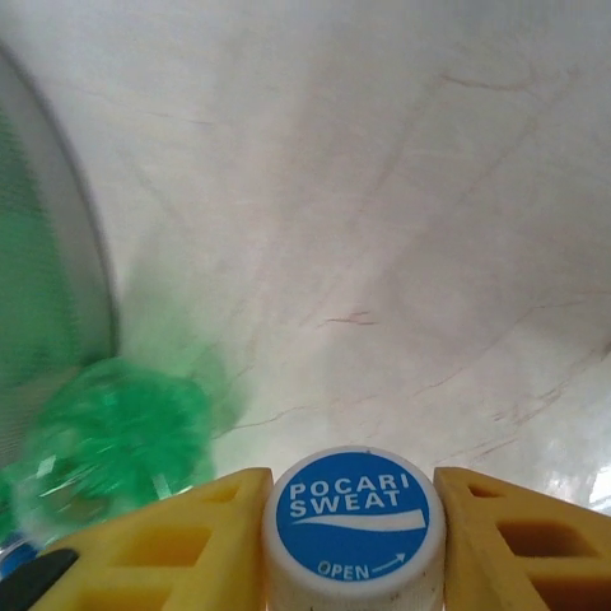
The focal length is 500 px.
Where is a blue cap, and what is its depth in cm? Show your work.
Position in the image: (351, 512)
Edges: (264, 528), (444, 528)
Size in pixels = 444 - 264 = 180 px
Physical size ~ 2.7 cm
Distance = focal length * physical size / size in pixels = 500 * 2.7 / 180 = 7.5 cm
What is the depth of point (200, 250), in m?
0.173
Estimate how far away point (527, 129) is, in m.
0.102
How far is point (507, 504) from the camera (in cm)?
7.4
